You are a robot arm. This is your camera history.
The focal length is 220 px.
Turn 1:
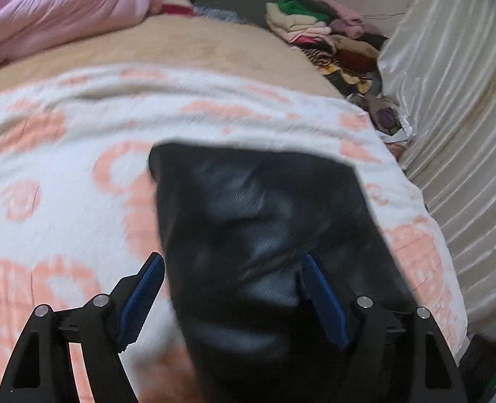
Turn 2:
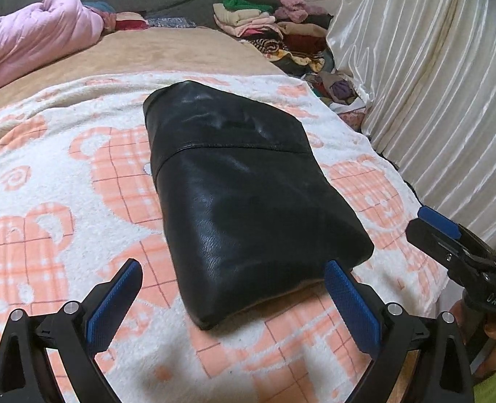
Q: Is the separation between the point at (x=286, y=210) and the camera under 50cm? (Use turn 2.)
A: yes
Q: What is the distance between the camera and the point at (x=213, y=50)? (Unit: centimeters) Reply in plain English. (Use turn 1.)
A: Around 62.4cm.
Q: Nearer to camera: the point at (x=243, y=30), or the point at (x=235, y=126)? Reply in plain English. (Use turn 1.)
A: The point at (x=235, y=126) is closer to the camera.
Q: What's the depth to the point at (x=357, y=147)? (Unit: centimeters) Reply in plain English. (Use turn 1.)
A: The camera is 49.1cm from the point at (x=357, y=147).
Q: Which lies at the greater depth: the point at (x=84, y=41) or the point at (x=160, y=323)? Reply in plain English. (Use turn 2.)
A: The more distant is the point at (x=84, y=41).
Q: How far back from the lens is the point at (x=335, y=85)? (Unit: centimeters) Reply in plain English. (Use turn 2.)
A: The camera is 139.6cm from the point at (x=335, y=85).
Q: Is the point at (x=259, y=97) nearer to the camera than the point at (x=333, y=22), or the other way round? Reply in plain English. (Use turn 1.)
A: The point at (x=259, y=97), it seems.
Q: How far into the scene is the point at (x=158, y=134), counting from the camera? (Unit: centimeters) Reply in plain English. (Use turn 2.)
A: Maybe 23.2cm.
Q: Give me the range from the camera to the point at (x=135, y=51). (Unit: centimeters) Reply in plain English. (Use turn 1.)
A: It's about 47.1cm away.
